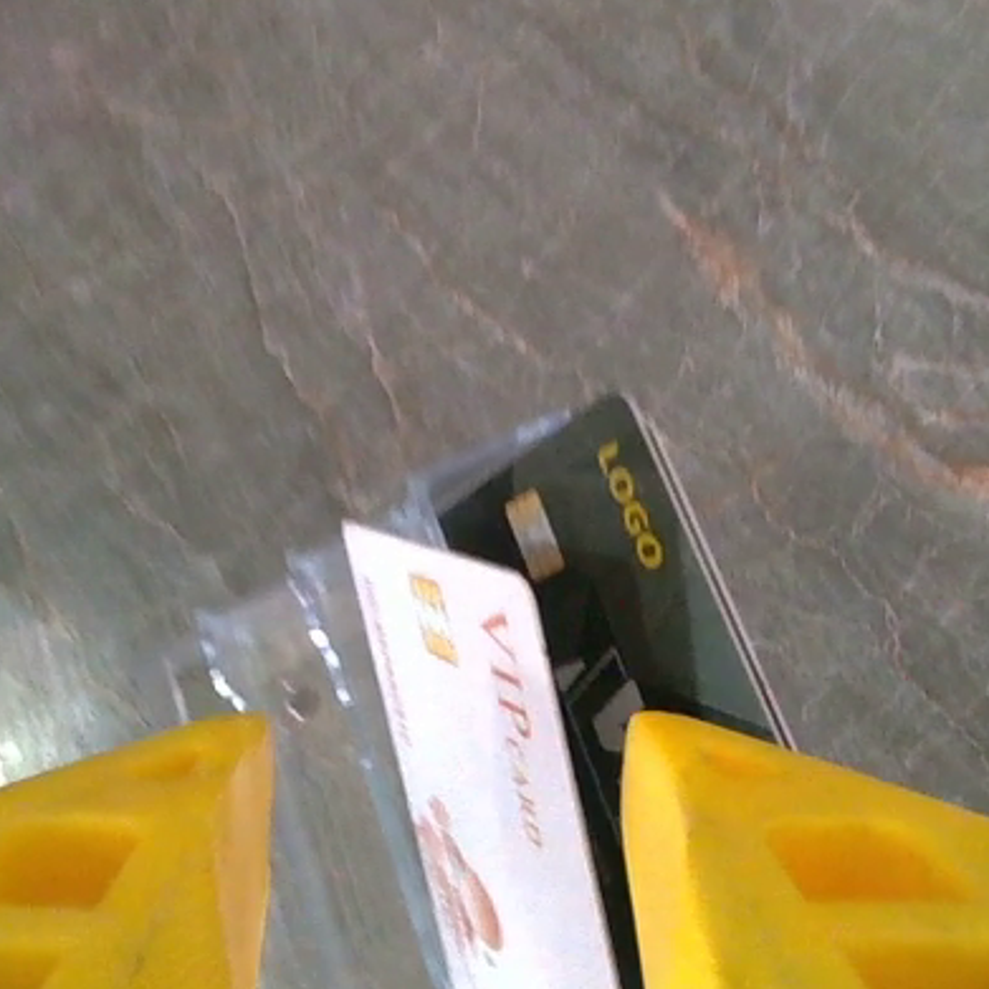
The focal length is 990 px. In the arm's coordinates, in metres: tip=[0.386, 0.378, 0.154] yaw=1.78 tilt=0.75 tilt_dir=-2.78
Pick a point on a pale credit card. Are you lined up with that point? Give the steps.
Pale credit card: pixel (451, 623)
Going straight down, the gripper lands at: (482, 743)
Offset right in the image ≈ -0.003 m
Offset up in the image ≈ 0.014 m
Image right, in the arm's axes = (cos(yaw), sin(yaw)) = (cos(1.78), sin(1.78)) = (-0.208, 0.978)
Image up, in the arm's axes = (-sin(yaw), cos(yaw)) = (-0.978, -0.208)
Move = offset right × image right + offset up × image up = -0.003 × (-0.208, 0.978) + 0.014 × (-0.978, -0.208) = (-0.013, -0.006) m
Target = tip + move = (0.386, 0.378) + (-0.013, -0.006) = (0.373, 0.372) m
Distance to move = √((-0.013)² + (-0.006)²) = 0.014 m
Lined up (within 0.02 m)? 0.014 < 0.02, so yes
